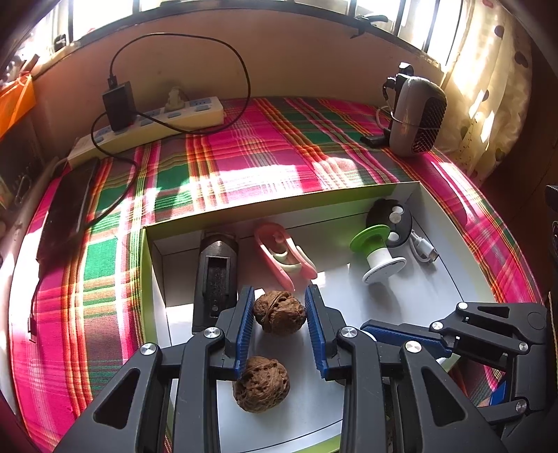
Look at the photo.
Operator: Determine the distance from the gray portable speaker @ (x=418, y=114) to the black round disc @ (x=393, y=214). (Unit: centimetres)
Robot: 18.2
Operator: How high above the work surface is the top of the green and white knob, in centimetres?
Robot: 3.3
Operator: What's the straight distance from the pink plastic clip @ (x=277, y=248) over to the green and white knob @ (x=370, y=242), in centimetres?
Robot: 6.5
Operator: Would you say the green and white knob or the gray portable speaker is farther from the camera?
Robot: gray portable speaker
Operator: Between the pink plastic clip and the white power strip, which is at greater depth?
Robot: white power strip
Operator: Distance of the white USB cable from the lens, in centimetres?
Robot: 15.8
